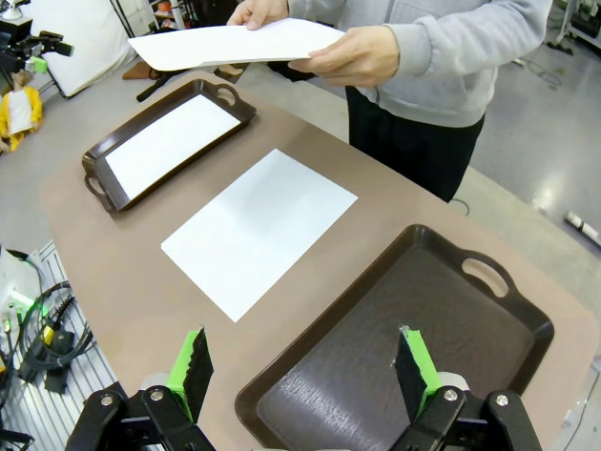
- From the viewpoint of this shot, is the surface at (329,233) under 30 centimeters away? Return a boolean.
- False
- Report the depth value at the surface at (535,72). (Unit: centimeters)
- Roughly 238.7 centimeters
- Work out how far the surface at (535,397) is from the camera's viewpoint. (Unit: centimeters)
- Roughly 36.6 centimeters
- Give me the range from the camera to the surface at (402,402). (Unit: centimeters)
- Roughly 39.3 centimeters
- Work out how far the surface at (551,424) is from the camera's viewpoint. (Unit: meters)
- Roughly 0.335 meters
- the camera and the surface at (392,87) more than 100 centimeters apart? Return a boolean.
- False
